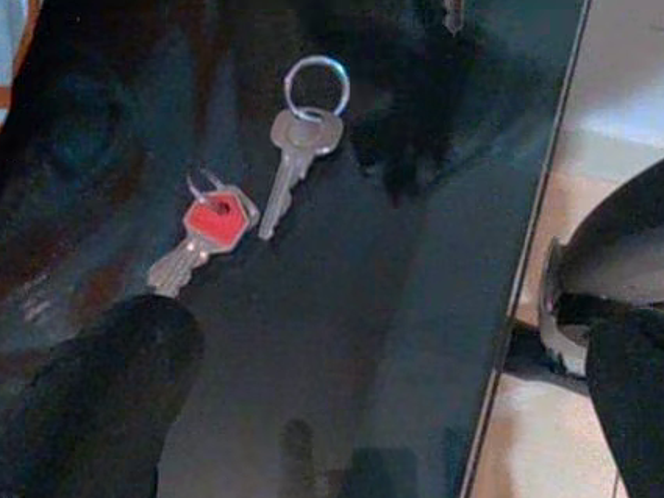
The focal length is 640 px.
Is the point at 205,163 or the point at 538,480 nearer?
the point at 205,163

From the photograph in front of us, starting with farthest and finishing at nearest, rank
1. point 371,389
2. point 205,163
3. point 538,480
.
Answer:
1. point 538,480
2. point 205,163
3. point 371,389

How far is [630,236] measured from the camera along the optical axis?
1.289ft

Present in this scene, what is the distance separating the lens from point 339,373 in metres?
0.230

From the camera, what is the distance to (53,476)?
0.202ft

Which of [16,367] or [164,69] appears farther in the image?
[164,69]

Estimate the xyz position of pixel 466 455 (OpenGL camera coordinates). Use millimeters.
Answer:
(48, -73, -223)

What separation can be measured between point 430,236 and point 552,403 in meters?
0.641

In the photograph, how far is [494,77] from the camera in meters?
0.260

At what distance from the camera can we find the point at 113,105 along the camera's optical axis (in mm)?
264

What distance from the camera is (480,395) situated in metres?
0.228

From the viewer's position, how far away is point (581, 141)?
2.812ft

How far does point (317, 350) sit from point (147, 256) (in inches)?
2.92

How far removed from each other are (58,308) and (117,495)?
0.185 metres

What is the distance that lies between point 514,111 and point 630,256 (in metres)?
0.195

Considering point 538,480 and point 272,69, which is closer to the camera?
point 272,69

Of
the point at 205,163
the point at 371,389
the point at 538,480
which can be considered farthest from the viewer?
the point at 538,480

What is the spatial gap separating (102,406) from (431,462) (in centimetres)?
17.3

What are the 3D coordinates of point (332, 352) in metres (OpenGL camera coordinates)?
(0.000, -0.038, -0.233)

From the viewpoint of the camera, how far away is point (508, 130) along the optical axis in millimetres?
254

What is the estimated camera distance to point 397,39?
0.265 m

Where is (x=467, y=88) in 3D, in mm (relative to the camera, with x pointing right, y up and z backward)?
(54, 64, -259)

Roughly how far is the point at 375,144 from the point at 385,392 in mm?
96
